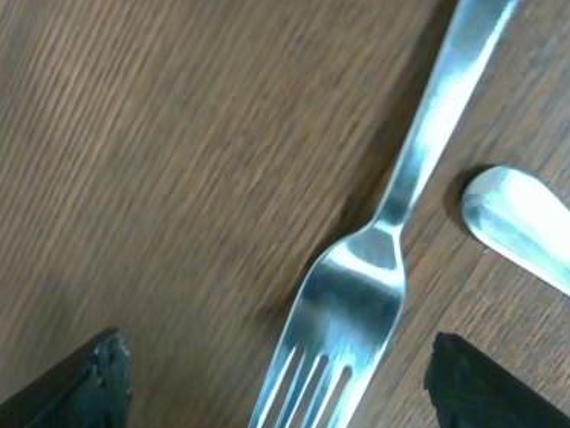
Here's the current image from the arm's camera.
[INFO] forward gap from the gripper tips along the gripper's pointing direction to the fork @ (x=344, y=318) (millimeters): 32
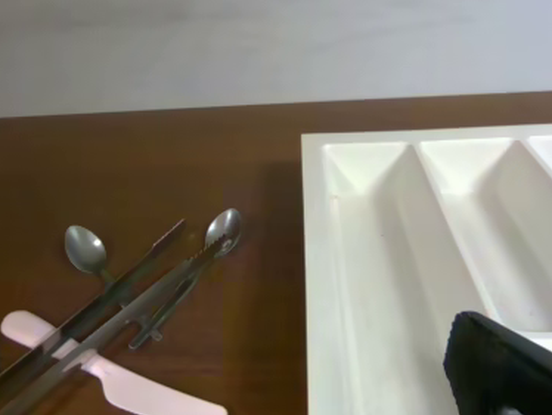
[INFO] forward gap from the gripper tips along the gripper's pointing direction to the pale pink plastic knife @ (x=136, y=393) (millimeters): 119
